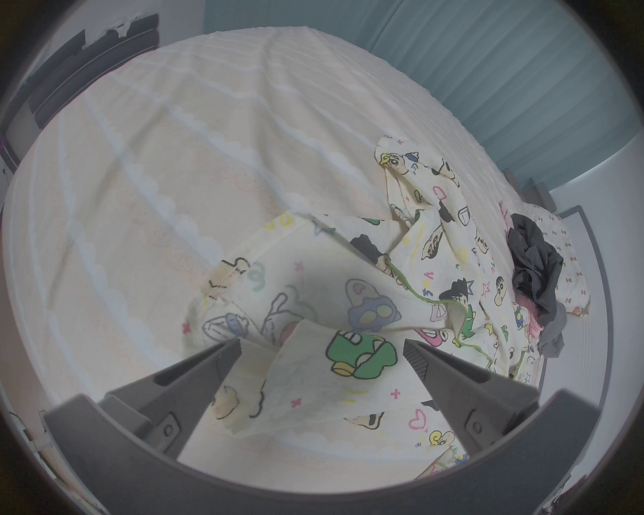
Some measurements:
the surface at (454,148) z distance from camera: 14.4 inches
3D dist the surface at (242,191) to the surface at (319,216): 2.5 inches
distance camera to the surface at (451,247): 7.1 inches
